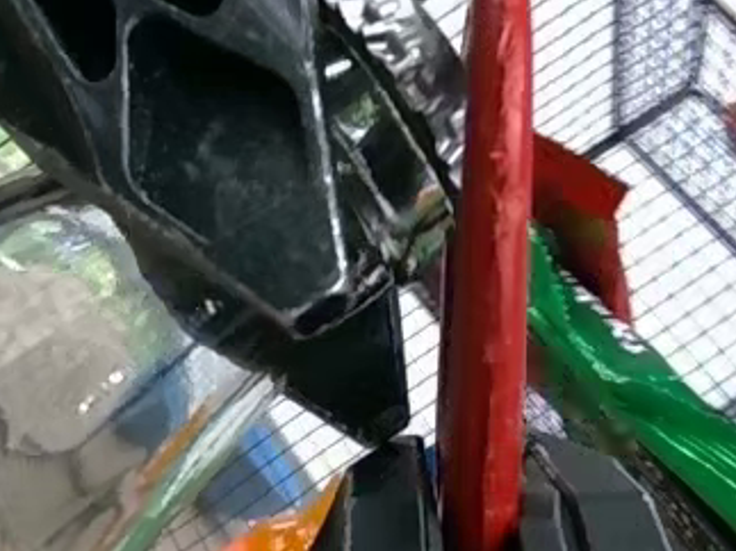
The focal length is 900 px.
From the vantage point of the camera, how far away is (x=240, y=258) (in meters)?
0.068

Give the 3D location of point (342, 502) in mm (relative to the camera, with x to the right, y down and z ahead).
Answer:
(-2, 20, 77)

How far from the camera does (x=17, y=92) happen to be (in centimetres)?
7.1

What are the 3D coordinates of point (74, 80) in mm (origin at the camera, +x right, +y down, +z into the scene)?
(-22, -14, 68)

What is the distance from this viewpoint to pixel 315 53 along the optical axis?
0.237 feet

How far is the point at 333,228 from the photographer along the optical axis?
69 millimetres

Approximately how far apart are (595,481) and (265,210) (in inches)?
1.41

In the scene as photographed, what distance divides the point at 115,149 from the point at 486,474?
0.038 m

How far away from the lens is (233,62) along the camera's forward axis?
7.0 cm

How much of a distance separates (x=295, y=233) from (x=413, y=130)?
0.021m

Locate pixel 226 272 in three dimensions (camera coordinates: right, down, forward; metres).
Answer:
(-0.011, 0.000, 0.068)

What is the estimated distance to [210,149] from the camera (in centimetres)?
6.9

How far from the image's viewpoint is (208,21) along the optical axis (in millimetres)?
69

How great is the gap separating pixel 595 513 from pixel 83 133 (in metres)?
0.050

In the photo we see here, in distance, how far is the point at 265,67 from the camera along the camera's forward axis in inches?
2.71

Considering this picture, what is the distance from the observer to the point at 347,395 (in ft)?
0.320
